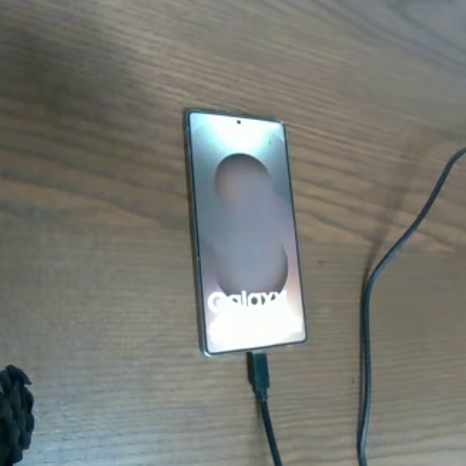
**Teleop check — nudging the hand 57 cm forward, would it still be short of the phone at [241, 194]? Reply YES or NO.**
NO

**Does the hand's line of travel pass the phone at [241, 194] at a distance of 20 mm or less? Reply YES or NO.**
NO

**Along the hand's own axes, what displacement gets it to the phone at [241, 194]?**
0.8 cm to the left, 3.8 cm down and 23.3 cm forward

